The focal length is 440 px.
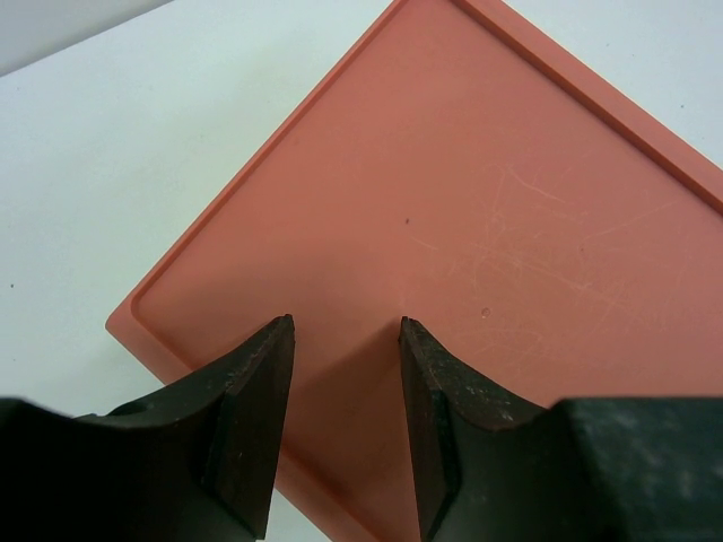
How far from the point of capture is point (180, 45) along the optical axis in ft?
1.046

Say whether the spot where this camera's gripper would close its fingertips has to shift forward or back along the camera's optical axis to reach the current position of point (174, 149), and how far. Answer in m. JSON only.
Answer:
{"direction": "forward", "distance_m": 0.161}

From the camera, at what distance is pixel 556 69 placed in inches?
6.05

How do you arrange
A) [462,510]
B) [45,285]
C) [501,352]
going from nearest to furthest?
[462,510] < [501,352] < [45,285]

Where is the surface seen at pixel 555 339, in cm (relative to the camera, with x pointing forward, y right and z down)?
(14.9, 6.4, 2.3)

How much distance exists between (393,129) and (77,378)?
278 mm

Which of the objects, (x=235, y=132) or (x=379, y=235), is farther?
(x=235, y=132)

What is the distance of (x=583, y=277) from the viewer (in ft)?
0.493

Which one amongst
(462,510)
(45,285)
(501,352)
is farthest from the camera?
(45,285)

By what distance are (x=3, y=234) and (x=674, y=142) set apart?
394mm

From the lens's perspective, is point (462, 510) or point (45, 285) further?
point (45, 285)

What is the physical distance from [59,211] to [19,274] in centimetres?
5.1

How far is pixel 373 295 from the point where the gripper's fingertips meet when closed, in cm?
1.4

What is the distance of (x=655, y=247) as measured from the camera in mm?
151

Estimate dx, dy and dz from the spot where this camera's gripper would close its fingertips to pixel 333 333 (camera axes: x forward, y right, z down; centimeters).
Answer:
(0.1, -0.4, 0.2)

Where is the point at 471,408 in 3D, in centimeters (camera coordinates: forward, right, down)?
(7.4, 1.8, 2.3)

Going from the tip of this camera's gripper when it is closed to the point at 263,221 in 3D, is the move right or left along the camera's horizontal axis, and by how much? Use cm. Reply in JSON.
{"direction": "left", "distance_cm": 2.9}

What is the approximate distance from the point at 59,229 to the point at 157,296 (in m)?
0.213

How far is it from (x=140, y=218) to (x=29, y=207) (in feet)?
0.266

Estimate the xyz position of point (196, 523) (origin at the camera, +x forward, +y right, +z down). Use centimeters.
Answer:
(7.1, -2.8, 4.1)

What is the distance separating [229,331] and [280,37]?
0.252 metres

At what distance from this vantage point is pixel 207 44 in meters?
0.318

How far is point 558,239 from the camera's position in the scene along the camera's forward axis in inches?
5.96

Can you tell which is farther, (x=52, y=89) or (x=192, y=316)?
(x=52, y=89)

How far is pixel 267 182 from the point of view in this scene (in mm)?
154

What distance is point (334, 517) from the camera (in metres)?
0.144

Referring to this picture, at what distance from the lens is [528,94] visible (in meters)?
0.155
